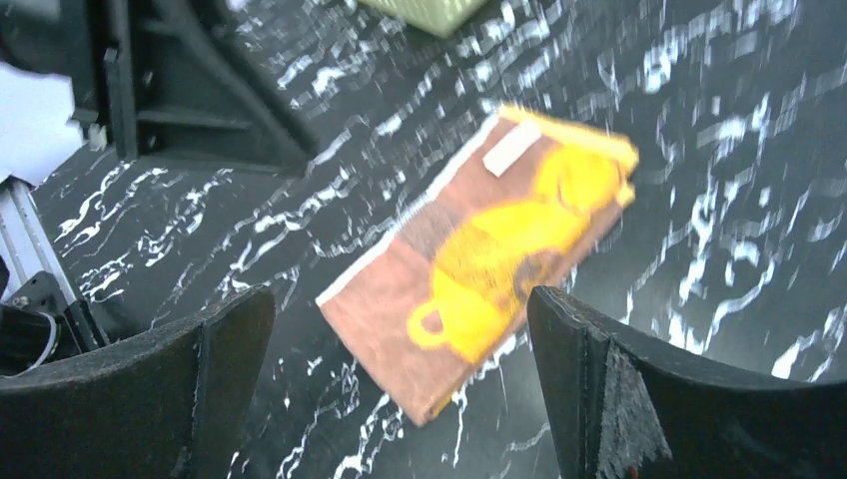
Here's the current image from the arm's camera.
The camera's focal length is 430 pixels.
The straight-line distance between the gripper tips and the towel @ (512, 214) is 0.207 m.
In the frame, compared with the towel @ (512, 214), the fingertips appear lower.
